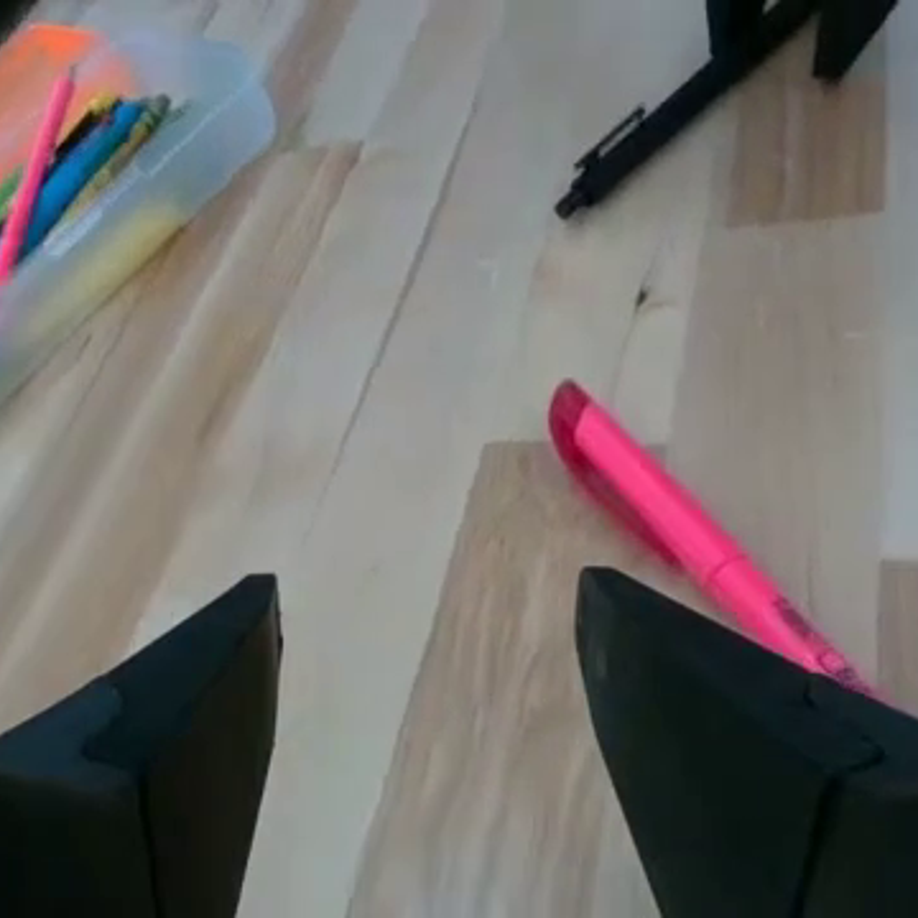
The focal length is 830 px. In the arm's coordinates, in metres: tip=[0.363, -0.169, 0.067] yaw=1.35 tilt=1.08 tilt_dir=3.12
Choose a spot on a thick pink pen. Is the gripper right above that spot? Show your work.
Thick pink pen: pixel (613, 462)
Going straight down, the gripper lands at: (547, 791)
Error right in the image ~ 0.028 m
Error up in the image ~ 0.066 m
Image right, in the arm's axes = (cos(yaw), sin(yaw)) = (cos(1.35), sin(1.35)) = (0.219, 0.976)
Image up, in the arm's axes = (-sin(yaw), cos(yaw)) = (-0.976, 0.219)
Move = error right * image right + error up * image up = 0.028 * (0.219, 0.976) + 0.066 * (-0.976, 0.219) = (-0.058, 0.042) m
Target = tip + move = (0.363, -0.169) + (-0.058, 0.042) = (0.305, -0.127) m
Length of the move = sqrt((-0.058)**2 + 0.042**2) = 0.072 m
Lined up (within 0.02 m)? 0.072 >= 0.02, so no
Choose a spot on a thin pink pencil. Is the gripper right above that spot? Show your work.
Thin pink pencil: pixel (29, 179)
Going straight down, the gripper lands at: (547, 791)
Error right in the image ~ -0.180 m
Error up in the image ~ 0.273 m
Image right, in the arm's axes = (cos(yaw), sin(yaw)) = (cos(1.35), sin(1.35)) = (0.219, 0.976)
Image up, in the arm's axes = (-sin(yaw), cos(yaw)) = (-0.976, 0.219)
Move = error right * image right + error up * image up = -0.180 * (0.219, 0.976) + 0.273 * (-0.976, 0.219) = (-0.306, -0.116) m
Target = tip + move = (0.363, -0.169) + (-0.306, -0.116) = (0.057, -0.285) m
Length of the move = sqrt((-0.306)**2 + (-0.116)**2) = 0.327 m
Lined up (within 0.02 m)? 0.327 >= 0.02, so no
